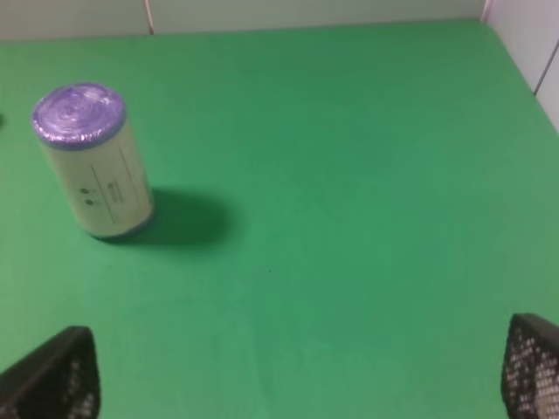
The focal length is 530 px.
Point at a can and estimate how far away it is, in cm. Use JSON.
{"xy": [93, 163], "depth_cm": 37.2}
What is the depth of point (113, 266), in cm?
42.9
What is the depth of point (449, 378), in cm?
37.3
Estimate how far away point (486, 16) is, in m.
0.665
